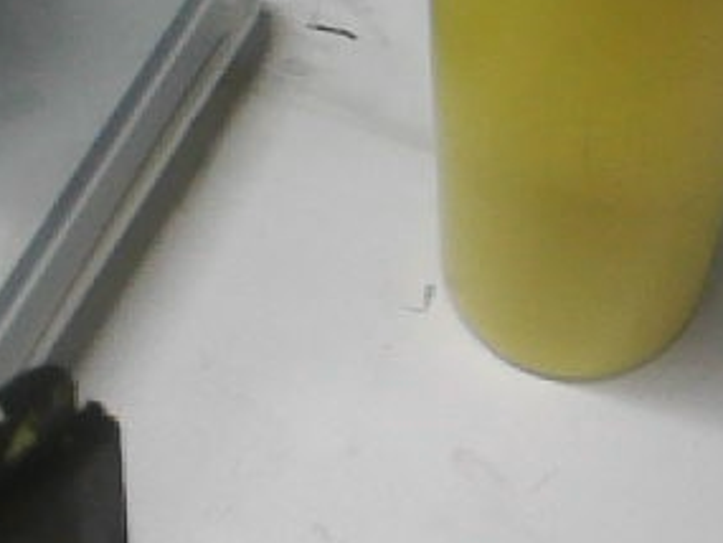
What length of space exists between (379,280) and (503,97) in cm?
10.7

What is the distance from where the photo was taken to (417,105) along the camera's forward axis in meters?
0.33

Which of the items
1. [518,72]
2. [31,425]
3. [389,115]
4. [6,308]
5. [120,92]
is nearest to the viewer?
[31,425]

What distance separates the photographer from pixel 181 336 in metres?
0.30

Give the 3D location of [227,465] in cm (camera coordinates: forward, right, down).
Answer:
(28.4, -2.9, 4.1)

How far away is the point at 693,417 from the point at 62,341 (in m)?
0.14

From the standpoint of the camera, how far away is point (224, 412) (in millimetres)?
291

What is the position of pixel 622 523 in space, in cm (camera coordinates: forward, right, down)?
(27.0, 5.6, 5.3)

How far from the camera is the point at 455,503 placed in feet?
0.90

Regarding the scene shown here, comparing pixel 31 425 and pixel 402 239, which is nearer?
pixel 31 425

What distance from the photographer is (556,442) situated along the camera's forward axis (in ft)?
0.92

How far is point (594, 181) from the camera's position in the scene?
0.704ft

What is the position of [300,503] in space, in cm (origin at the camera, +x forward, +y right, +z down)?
(27.9, -1.2, 4.9)

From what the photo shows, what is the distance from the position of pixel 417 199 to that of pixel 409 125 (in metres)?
0.02

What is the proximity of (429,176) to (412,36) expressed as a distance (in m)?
0.05

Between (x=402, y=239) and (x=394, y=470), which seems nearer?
(x=394, y=470)

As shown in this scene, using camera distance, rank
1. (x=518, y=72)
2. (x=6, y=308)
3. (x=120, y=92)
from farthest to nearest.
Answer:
(x=120, y=92) > (x=6, y=308) > (x=518, y=72)

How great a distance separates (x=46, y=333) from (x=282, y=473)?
0.06 m

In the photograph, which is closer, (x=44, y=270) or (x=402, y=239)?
(x=44, y=270)

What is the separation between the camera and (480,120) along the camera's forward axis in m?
0.21

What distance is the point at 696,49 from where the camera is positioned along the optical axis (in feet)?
0.60

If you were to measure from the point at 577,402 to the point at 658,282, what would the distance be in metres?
0.04

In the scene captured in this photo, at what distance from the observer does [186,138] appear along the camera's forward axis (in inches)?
12.91
